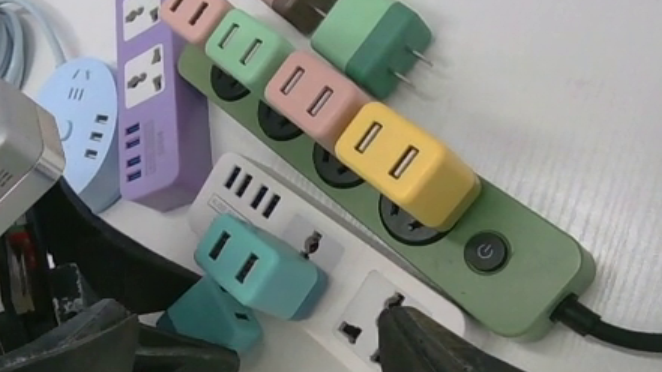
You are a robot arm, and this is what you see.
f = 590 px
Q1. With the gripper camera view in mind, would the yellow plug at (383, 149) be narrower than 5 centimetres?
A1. yes

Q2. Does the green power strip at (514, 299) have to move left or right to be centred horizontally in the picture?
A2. left

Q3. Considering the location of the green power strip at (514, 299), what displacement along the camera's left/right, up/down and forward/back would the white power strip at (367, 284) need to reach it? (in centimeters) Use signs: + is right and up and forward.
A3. [4.9, -0.3, -3.4]

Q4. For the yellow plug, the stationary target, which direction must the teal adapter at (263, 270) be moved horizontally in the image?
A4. right

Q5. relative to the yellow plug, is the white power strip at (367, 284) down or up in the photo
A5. down

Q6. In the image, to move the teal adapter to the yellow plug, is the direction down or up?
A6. up

